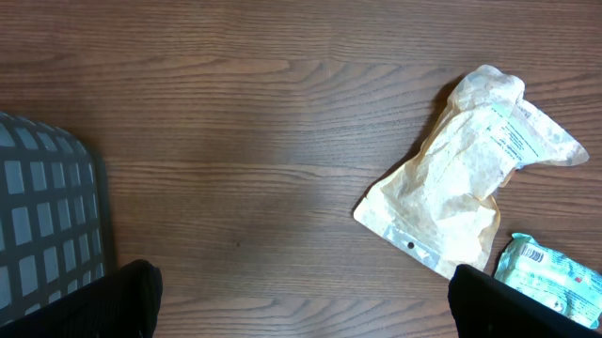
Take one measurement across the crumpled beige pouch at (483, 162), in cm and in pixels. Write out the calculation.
Real size ~ 21.0 cm
Edges: (401, 250), (535, 108)
Size in pixels = sqrt((535 - 401)**2 + (250 - 108)**2) = 195 px
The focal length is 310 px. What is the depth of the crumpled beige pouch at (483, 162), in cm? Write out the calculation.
Depth = focal length * real size / size in pixels = 310 * 21.0 / 195 = 33.4 cm
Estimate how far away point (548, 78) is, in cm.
36.6
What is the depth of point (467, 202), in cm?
33.2
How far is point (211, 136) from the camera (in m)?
0.359
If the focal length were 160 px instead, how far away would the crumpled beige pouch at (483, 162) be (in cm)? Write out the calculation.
Depth = focal length * real size / size in pixels = 160 * 21.0 / 195 = 17.2 cm
